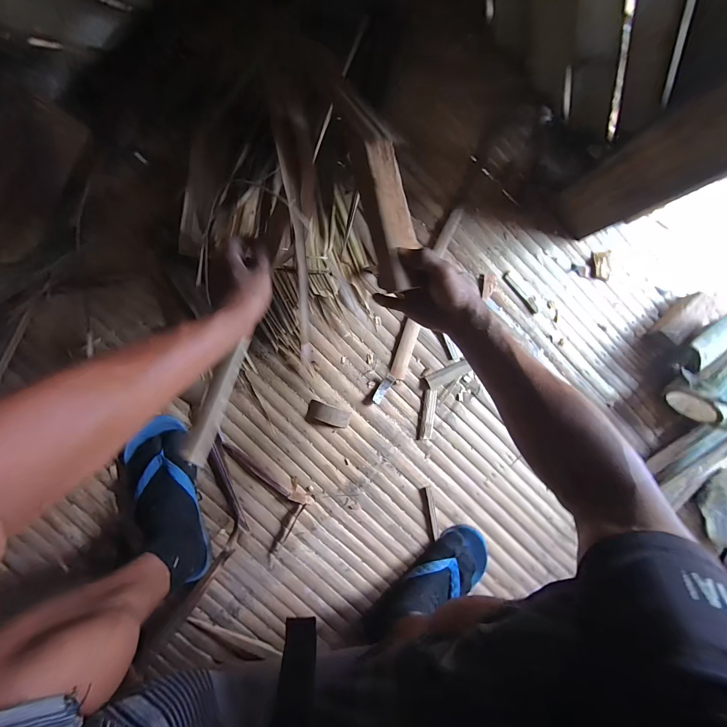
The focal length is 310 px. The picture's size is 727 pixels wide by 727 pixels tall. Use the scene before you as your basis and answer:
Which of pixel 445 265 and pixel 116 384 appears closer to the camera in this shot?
pixel 116 384

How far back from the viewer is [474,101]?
58.4 centimetres

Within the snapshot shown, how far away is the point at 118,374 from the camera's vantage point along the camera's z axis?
23.4 centimetres

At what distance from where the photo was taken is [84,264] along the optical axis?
19.26 inches

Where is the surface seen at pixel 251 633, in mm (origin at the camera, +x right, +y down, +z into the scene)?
(-196, 474, 548)

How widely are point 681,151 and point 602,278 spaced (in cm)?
25.2

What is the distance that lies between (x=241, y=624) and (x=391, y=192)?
72.5 cm

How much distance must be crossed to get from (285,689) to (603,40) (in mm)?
923

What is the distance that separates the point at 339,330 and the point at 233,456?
283 mm

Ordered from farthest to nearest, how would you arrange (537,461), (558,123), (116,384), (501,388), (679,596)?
(558,123) > (501,388) > (537,461) > (116,384) > (679,596)

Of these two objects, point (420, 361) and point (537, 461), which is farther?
point (420, 361)

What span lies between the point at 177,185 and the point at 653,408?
37.97 inches

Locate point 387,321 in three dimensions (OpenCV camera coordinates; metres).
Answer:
(0.042, -0.075, 0.555)

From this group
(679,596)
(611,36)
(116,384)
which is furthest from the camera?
(611,36)

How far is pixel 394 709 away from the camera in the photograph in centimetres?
26.3

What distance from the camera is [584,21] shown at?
481 mm

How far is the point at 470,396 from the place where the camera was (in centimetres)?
57.7

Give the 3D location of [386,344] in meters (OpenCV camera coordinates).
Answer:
(0.040, -0.034, 0.555)

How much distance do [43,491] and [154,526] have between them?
32.5 cm

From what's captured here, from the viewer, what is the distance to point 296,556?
0.549 m

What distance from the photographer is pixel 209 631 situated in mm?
539

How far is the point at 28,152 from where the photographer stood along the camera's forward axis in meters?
0.453

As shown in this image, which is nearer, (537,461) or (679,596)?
(679,596)
